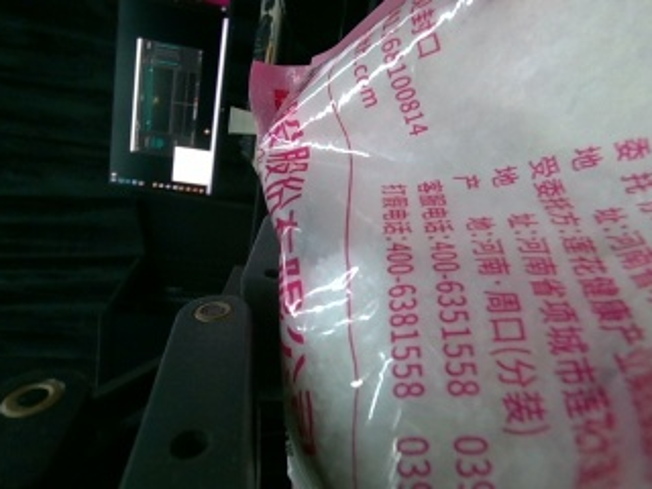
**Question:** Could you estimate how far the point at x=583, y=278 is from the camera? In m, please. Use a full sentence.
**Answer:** The distance between the lens and the point at x=583, y=278 is 0.075 m.

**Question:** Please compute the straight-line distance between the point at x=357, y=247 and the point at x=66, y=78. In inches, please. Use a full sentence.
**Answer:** The vector from the point at x=357, y=247 to the point at x=66, y=78 has a length of 100.7 in.

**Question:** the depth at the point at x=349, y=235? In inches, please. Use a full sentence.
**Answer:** Along the camera's viewing axis, the point at x=349, y=235 is 3.3 in out.

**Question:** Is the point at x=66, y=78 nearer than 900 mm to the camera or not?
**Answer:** no

